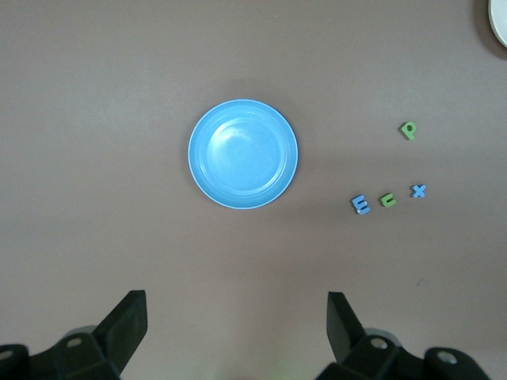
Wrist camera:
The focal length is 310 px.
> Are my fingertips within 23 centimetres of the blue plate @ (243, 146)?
No
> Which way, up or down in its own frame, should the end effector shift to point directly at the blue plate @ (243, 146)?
Up
